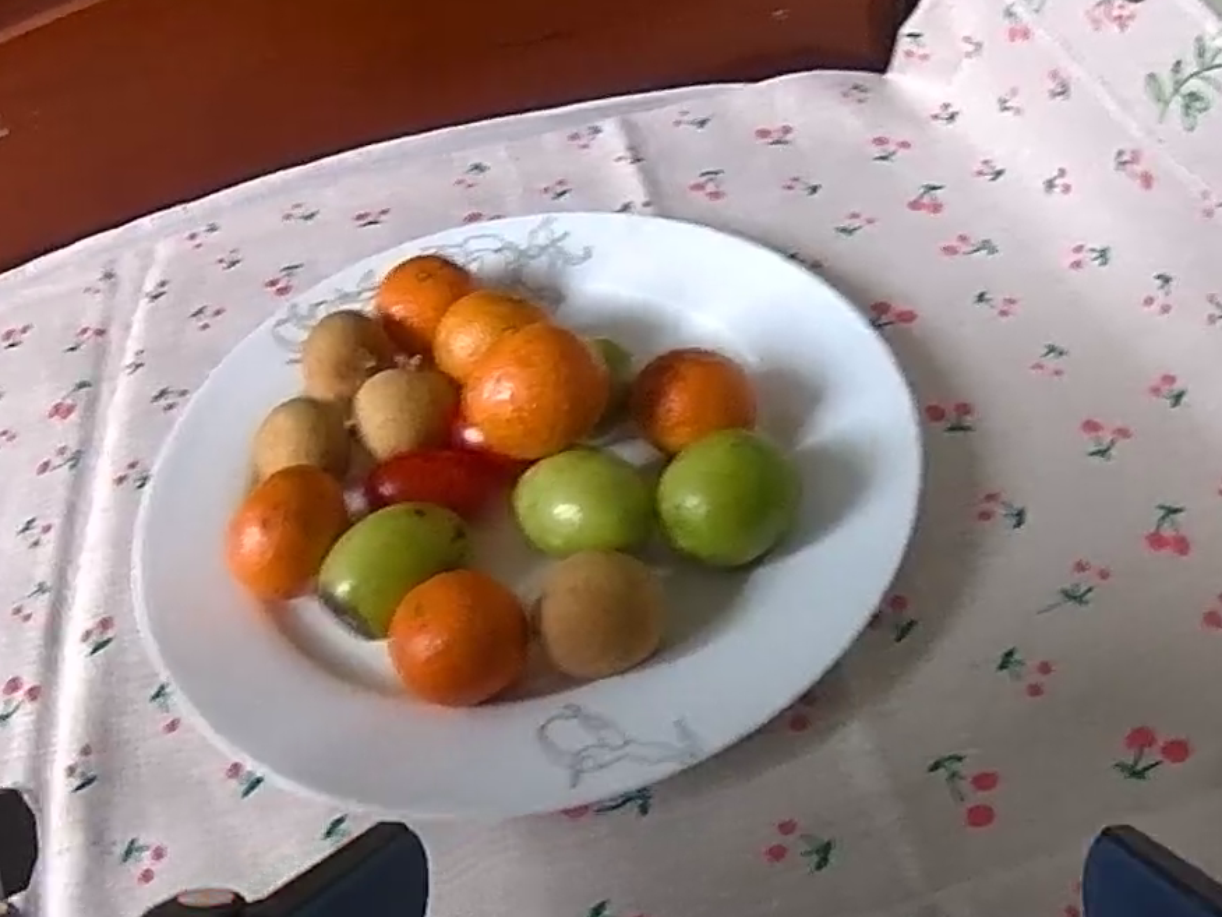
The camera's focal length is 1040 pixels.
Prompt: To shift a zoomed-in viewing window from the green fruit at pixel [733, 487] over to the small red tomato at pixel [461, 480], would the window move right or left?
Response: left

Prompt: Would the green fruit at pixel [733, 487] slide through a gap that the white plate at pixel [282, 688] only barely fits through?
Response: yes

Prompt: If you scanned the image starting at its right edge, which would you reach last, the green fruit at pixel [733, 487] or the small red tomato at pixel [461, 480]?
Response: the small red tomato

Prompt: If the image were cropped to keep only x >= width / 2, would the part of the white plate at pixel [282, 688] be cut out?
Response: yes

Prompt: In which direction, right or left, would the white plate at pixel [282, 688] travel across the frame if it were brought toward the middle?
Response: right

